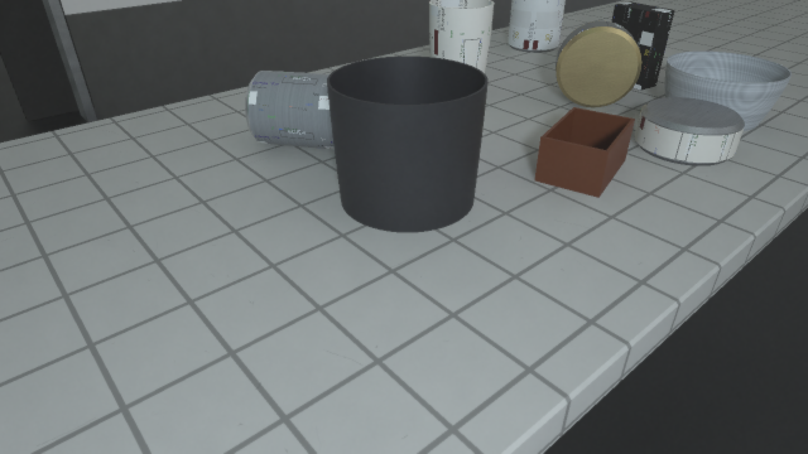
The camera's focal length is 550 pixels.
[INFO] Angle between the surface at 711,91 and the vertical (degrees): 9
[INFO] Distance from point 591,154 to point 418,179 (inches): 5.7
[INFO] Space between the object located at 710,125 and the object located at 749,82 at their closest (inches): 0.3
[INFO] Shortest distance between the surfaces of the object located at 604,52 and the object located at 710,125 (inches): 2.1
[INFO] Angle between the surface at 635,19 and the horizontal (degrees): 90
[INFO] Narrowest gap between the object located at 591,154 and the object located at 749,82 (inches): 4.4
